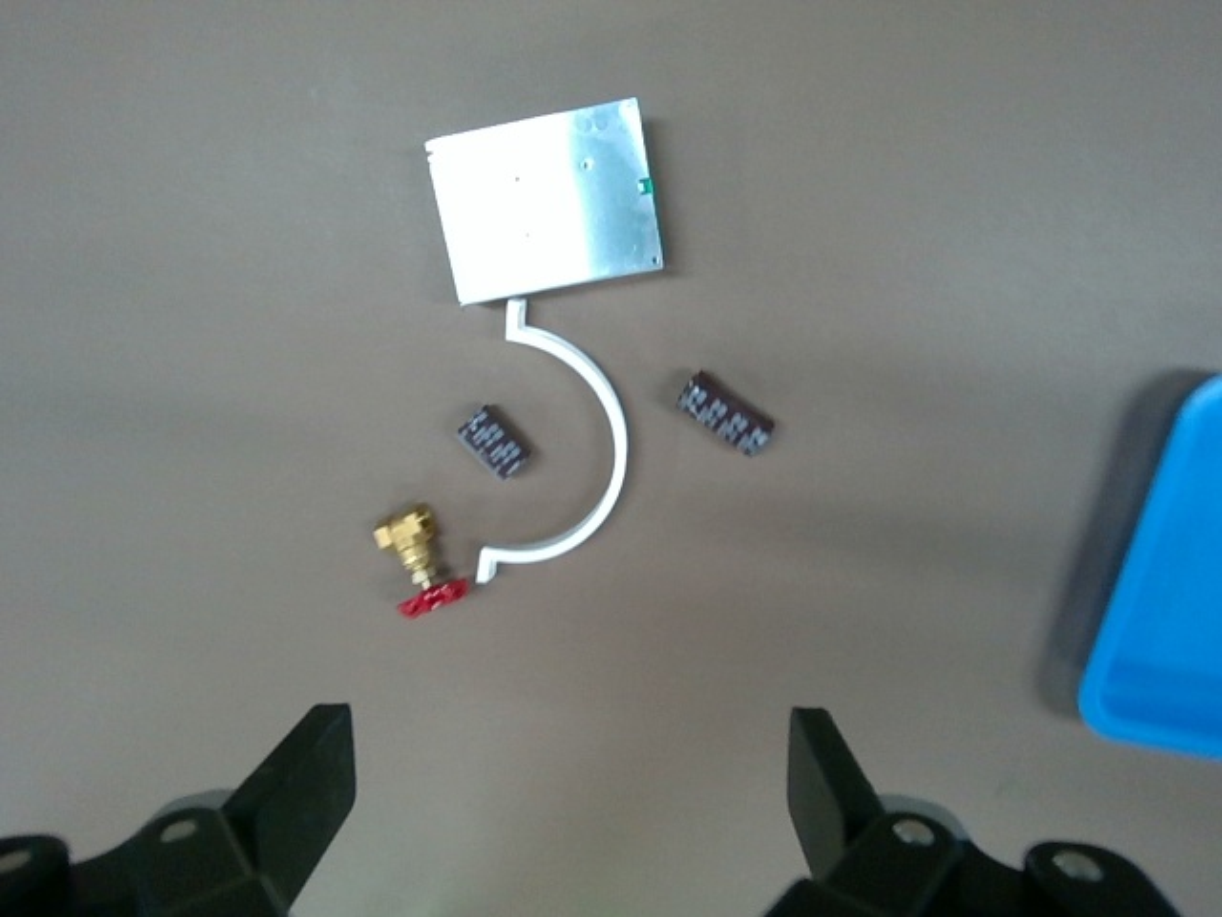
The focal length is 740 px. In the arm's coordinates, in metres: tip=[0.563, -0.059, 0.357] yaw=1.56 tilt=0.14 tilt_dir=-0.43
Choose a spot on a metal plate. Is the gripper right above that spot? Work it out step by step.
Metal plate: pixel (545, 199)
Where the gripper would land: (631, 445)
Gap right in the image: about -0.049 m
Gap up in the image: about 0.160 m
Image right, in the arm's axes = (cos(yaw), sin(yaw)) = (cos(1.56), sin(1.56)) = (0.011, 1.000)
Image up, in the arm's axes = (-sin(yaw), cos(yaw)) = (-1.000, 0.011)
Move = gap right * image right + gap up * image up = -0.049 * (0.011, 1.000) + 0.160 * (-1.000, 0.011) = (-0.161, -0.047) m
Goal = tip + move = (0.563, -0.059) + (-0.161, -0.047) = (0.402, -0.106) m
Length of the move = sqrt((-0.161)^2 + (-0.047)^2) = 0.168 m
Lined up (within 0.02 m)? 0.168 >= 0.02, so no
